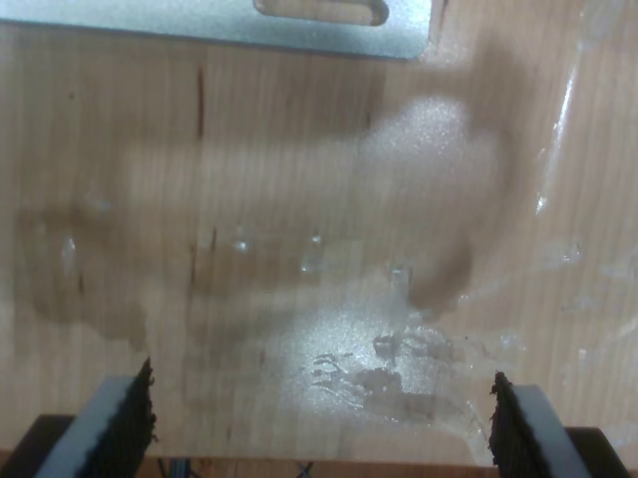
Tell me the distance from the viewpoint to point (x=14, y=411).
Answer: 0.164 meters
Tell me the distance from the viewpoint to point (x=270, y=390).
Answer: 0.171 meters
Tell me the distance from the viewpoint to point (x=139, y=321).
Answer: 0.162 meters
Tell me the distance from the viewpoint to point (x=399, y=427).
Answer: 0.178 meters
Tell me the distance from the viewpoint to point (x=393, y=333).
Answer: 0.171 meters
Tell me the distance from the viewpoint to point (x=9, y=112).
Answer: 0.146 meters
